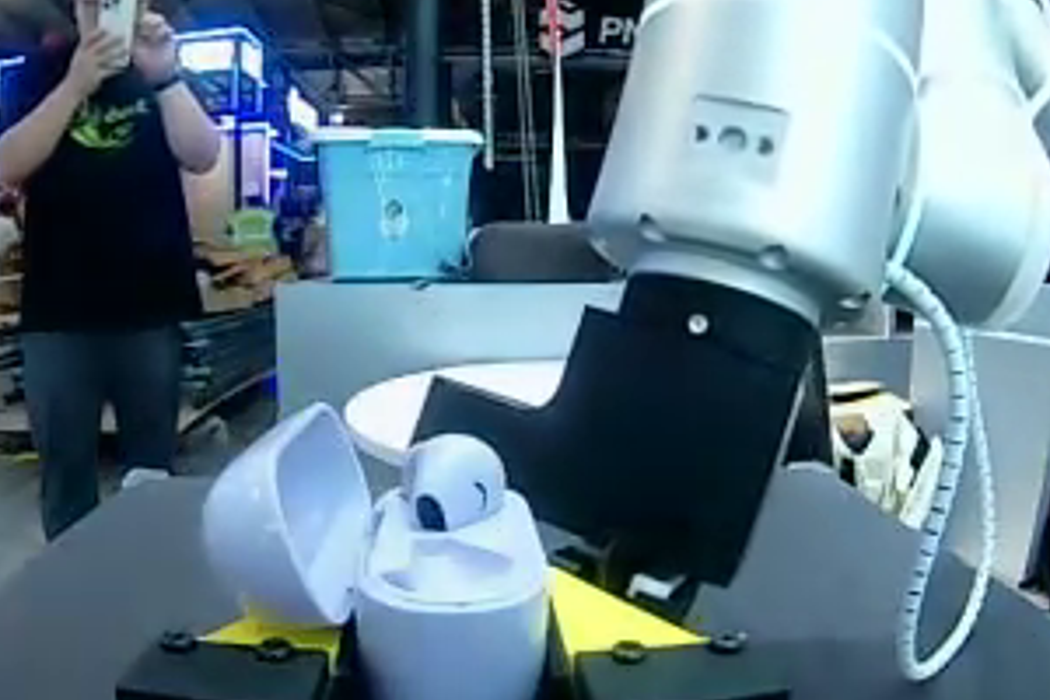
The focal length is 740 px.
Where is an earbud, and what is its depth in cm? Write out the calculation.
Position in the image: (453, 474)
Opposite edges: (406, 493), (501, 469)
Size in pixels = √((501 - 406)² + (493 - 469)²) = 98 px
Physical size ≈ 1.4 cm
Distance from the camera = focal length × physical size / size in pixels = 740 × 1.4 / 98 = 10.6 cm
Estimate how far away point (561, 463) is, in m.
0.20
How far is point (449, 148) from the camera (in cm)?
146.3
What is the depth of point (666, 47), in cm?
19.8
